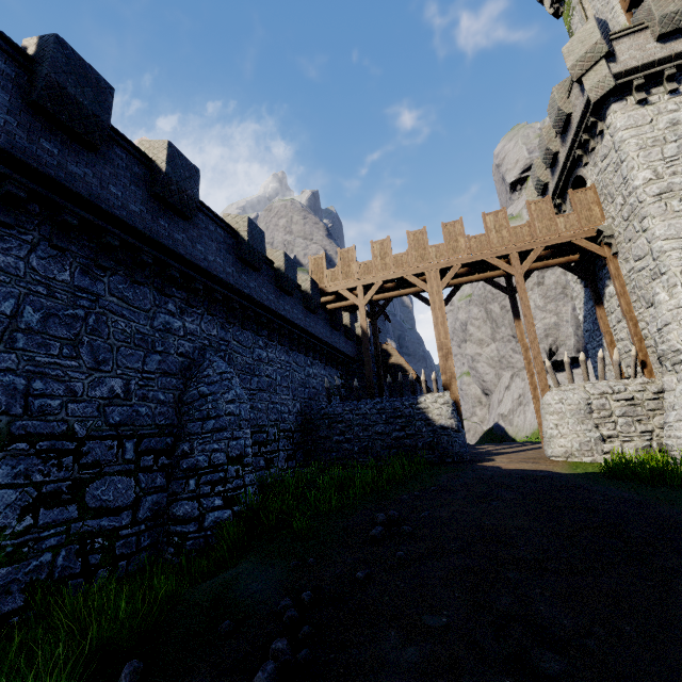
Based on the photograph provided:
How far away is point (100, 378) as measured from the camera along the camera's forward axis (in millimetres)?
8086

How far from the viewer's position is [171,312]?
10.5 metres

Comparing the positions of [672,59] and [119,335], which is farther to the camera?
[672,59]

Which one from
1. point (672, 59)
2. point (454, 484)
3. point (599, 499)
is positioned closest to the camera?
point (599, 499)

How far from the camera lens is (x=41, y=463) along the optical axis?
6.71 meters

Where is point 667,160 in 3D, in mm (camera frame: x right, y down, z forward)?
(12227, -6762, 12766)

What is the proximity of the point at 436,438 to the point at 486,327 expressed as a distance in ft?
141

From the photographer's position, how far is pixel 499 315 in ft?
163

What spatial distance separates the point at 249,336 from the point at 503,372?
1752 inches

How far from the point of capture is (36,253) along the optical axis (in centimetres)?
721

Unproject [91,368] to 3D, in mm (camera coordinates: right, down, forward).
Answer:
(-5797, 630, 7910)

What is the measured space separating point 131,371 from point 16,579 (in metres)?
4.46

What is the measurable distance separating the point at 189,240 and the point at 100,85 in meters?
4.12

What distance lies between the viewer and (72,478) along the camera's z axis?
7.20 m

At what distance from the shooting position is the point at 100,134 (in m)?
8.09

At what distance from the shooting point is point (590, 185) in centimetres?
1641

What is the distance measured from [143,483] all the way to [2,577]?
116 inches

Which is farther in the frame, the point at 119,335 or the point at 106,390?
the point at 119,335

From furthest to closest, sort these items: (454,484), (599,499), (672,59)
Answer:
(672,59) → (454,484) → (599,499)

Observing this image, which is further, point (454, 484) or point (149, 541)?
point (454, 484)

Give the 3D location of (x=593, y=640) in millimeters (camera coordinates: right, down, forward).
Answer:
(2927, 3484, 3961)

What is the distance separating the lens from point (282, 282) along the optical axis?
1617 cm

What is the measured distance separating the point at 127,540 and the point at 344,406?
426 inches
